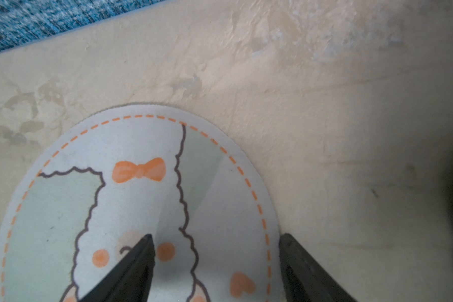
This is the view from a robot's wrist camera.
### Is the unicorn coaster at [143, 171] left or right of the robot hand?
left

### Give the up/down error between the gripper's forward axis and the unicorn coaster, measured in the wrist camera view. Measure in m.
up: 0.028 m

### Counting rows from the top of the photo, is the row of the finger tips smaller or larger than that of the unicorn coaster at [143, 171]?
larger

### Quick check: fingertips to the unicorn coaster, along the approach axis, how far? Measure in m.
roughly 0.028 m

